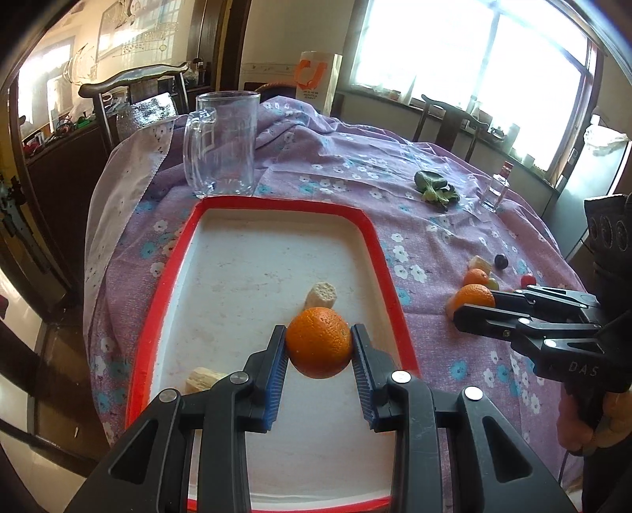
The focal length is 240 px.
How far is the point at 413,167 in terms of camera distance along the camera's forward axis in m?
0.566

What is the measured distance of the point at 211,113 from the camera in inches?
8.06

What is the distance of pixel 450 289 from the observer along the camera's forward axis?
0.898 feet

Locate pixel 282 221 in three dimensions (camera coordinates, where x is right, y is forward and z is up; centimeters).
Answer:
(-4.6, 29.1, 6.0)

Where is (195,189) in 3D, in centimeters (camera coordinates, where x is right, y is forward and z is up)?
(-14.5, 24.5, 9.5)

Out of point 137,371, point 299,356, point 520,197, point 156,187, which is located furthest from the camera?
point 520,197

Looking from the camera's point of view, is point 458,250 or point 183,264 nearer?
point 183,264

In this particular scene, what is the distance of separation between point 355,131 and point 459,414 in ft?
2.746

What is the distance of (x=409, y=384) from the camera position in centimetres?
7.4

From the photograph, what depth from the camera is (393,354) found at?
0.640 ft

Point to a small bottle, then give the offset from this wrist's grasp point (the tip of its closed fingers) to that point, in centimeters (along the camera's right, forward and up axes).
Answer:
(496, 190), offset (44.4, 33.9, 23.8)

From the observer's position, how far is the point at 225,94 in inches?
9.34

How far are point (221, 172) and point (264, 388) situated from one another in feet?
0.923

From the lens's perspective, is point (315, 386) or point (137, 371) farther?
point (315, 386)

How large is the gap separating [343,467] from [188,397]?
5.15 inches

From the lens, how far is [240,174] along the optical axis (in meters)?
0.295

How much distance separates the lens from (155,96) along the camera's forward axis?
0.440 meters

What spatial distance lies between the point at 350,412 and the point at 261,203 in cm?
24.1

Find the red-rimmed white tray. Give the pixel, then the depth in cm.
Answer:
[277,205], 28.4 cm

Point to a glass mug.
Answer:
(221,142)
